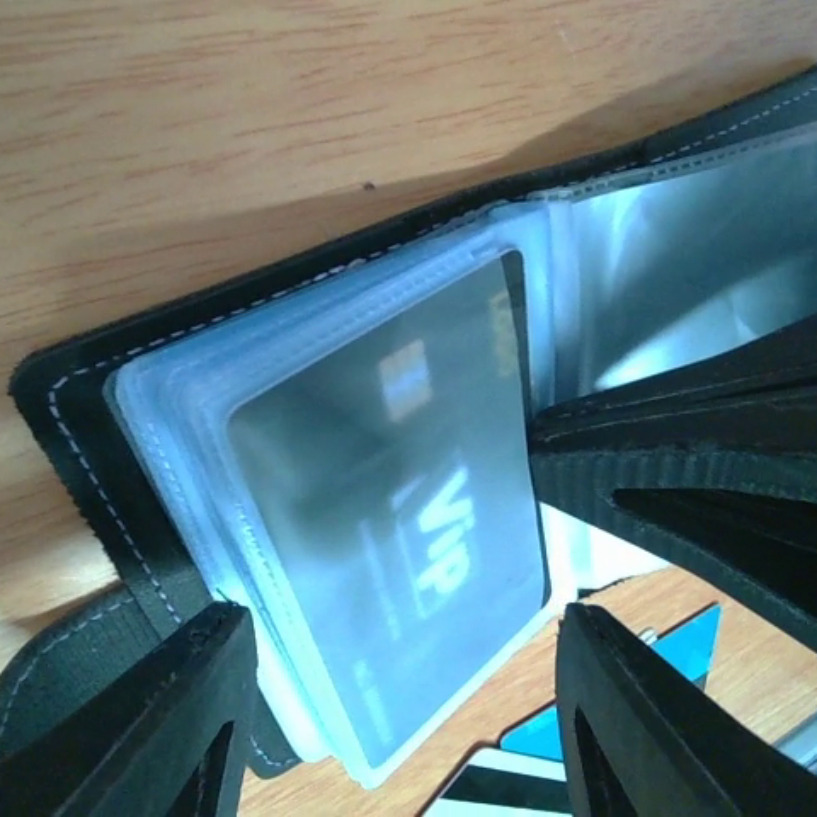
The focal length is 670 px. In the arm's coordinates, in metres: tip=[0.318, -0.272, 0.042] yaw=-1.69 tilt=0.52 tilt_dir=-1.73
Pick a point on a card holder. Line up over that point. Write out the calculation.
Card holder: pixel (68, 392)
Going straight down, the gripper lands at: (364, 583)
Gap right in the picture ≈ -0.034 m
Gap up in the picture ≈ 0.035 m
Picture right, in the arm's axes = (cos(yaw), sin(yaw)) = (cos(-1.69), sin(-1.69)) = (-0.119, -0.993)
Picture up, in the arm's axes = (-sin(yaw), cos(yaw)) = (0.993, -0.119)
Move = gap right * picture right + gap up * picture up = -0.034 * (-0.119, -0.993) + 0.035 * (0.993, -0.119) = (0.039, 0.030) m
New position = tip + move = (0.318, -0.272) + (0.039, 0.030) = (0.357, -0.242) m
Length of the move = sqrt(0.039^2 + 0.030^2) = 0.049 m
Lined up already (within 0.02 m)? 0.049 >= 0.02, so no
